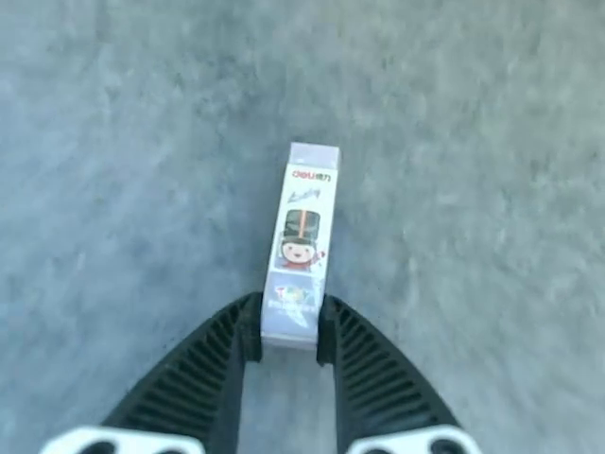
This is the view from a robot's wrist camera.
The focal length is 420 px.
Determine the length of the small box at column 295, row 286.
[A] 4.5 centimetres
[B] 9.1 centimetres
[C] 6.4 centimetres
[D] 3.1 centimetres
C
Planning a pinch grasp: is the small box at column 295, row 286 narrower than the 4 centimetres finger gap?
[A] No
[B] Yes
B
